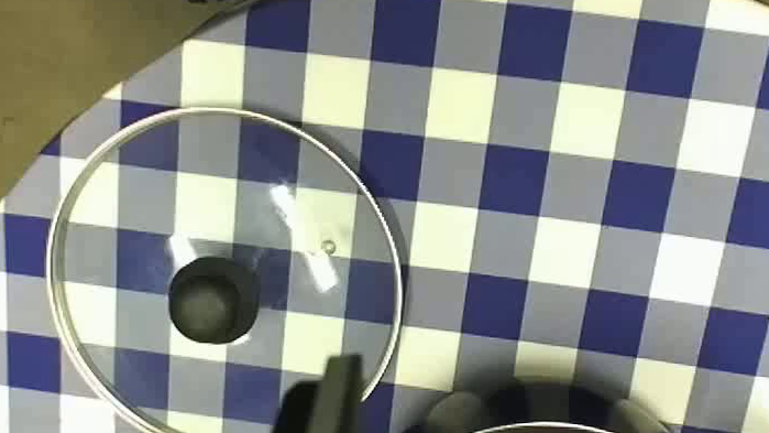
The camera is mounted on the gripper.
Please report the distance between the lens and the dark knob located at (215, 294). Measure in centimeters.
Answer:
Maybe 50.5 cm.
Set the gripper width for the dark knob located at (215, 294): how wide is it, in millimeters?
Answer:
I'd say 55 mm.
